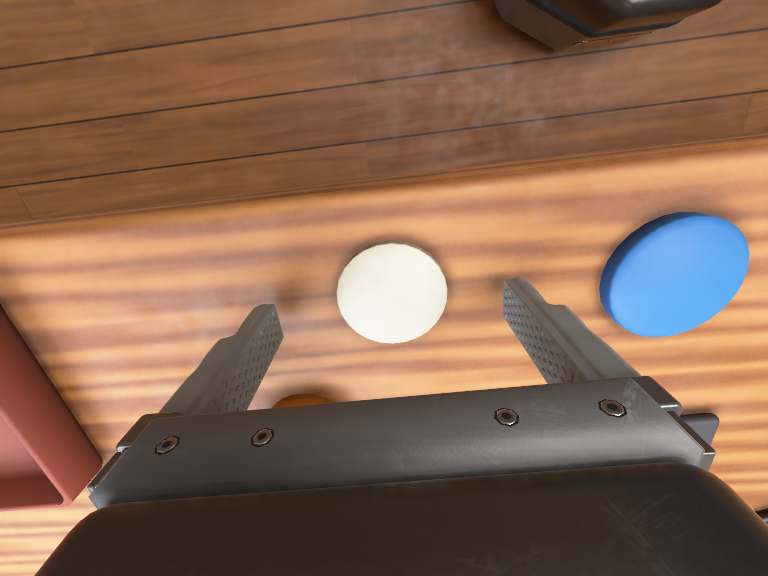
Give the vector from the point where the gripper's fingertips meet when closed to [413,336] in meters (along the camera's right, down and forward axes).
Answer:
(0.013, 0.015, 0.012)

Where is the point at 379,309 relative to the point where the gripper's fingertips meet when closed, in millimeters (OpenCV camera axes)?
(-5, 0, 4)

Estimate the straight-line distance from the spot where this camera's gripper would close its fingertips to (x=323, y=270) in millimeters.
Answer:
38

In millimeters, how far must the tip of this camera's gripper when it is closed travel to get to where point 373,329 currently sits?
16

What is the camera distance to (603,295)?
168 mm

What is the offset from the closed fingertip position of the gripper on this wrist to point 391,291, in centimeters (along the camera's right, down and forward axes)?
(0.1, -0.9, 0.0)

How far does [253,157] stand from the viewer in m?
0.815

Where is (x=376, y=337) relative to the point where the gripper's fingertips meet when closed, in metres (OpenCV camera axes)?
(-0.007, 0.016, 0.012)

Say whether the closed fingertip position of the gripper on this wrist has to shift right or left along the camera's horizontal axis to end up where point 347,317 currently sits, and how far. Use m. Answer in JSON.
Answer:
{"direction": "left", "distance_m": 0.021}

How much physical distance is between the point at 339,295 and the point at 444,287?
0.052 meters

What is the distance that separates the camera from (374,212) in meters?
0.154

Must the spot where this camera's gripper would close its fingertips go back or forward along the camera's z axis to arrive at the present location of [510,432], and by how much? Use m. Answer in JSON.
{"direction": "back", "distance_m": 0.100}

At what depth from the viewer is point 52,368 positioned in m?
0.191

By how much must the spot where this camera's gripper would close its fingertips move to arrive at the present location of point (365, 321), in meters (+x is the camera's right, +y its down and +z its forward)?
(-0.012, 0.007, 0.007)

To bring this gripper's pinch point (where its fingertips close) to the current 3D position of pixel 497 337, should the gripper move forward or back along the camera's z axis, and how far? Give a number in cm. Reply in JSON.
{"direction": "forward", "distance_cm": 1.9}

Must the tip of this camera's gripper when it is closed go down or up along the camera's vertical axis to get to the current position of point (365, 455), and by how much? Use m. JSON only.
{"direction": "down", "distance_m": 0.021}

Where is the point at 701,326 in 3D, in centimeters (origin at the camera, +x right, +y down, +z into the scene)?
(17.2, 2.1, 17.9)

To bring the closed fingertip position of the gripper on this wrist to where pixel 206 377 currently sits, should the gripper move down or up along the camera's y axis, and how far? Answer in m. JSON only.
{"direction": "down", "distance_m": 0.020}

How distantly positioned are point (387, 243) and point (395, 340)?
0.174ft

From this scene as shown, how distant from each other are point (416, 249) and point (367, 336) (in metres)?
0.054
